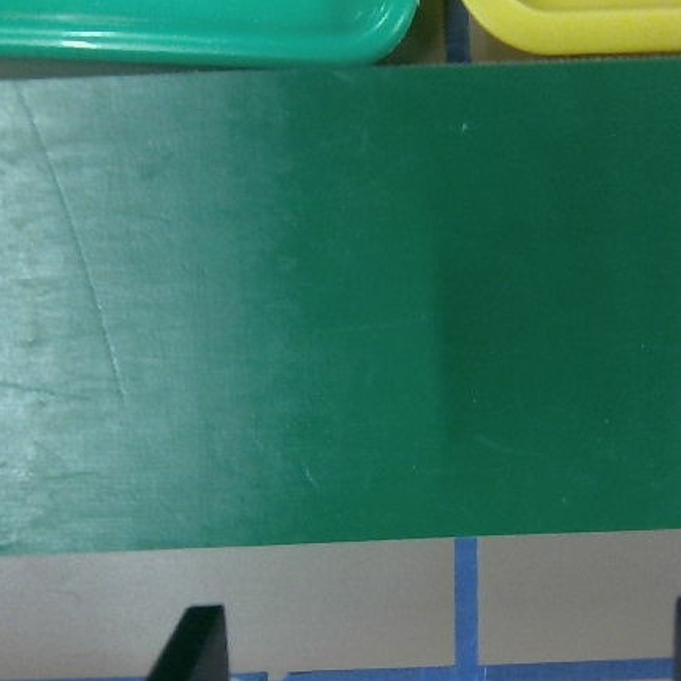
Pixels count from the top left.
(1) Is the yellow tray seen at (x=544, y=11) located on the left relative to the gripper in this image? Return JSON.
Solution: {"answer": false}
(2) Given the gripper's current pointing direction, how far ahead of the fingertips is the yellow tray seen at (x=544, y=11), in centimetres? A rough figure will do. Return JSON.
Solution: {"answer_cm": 12}
